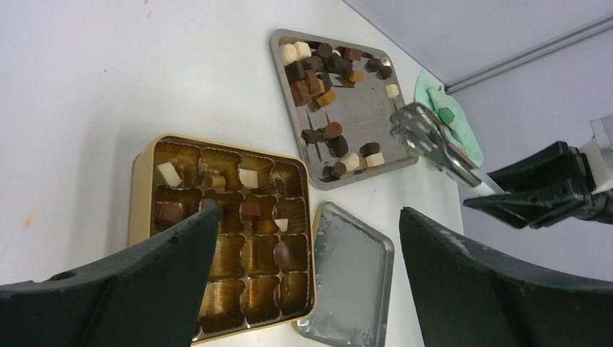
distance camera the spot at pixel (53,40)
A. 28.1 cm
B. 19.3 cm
A
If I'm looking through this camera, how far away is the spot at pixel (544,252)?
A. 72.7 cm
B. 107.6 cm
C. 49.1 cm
A
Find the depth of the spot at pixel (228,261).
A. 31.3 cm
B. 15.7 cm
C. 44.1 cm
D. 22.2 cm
A
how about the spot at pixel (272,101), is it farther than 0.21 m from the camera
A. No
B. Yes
B
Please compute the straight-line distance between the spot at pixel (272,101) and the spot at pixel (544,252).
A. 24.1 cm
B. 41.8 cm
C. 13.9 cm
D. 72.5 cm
D
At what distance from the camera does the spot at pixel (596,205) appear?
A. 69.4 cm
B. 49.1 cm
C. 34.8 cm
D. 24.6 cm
C
